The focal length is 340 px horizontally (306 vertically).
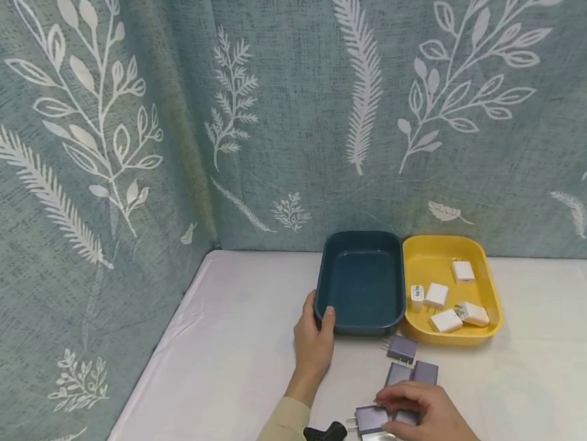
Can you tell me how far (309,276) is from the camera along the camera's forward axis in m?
0.774

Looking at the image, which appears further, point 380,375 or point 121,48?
point 380,375

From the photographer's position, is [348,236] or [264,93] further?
[348,236]

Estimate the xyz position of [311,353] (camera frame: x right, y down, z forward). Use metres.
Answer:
(0.029, 0.234, 0.544)

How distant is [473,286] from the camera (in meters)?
0.635

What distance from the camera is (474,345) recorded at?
560 millimetres

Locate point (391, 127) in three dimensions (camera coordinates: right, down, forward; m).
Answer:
(0.148, -0.155, 0.491)

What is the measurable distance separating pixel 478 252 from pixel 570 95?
13.79 inches

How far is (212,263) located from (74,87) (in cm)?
47.0

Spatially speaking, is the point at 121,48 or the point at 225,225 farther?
the point at 225,225

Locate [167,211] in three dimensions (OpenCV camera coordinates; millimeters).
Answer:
(-202, -16, 577)

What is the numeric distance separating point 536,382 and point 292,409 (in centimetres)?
38.2

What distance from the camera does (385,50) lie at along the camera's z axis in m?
0.396

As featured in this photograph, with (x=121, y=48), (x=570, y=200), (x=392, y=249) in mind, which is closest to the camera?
(x=121, y=48)

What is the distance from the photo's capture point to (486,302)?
1.980ft

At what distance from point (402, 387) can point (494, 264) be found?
15.29 inches

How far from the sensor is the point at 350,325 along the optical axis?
0.620m

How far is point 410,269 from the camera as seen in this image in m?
0.698

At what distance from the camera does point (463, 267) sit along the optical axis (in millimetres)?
660

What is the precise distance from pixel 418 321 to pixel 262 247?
380 millimetres

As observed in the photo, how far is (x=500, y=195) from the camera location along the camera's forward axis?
54.8 centimetres

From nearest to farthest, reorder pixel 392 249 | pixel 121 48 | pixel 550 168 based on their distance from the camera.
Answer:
pixel 121 48 < pixel 550 168 < pixel 392 249

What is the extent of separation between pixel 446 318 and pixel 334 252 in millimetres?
270
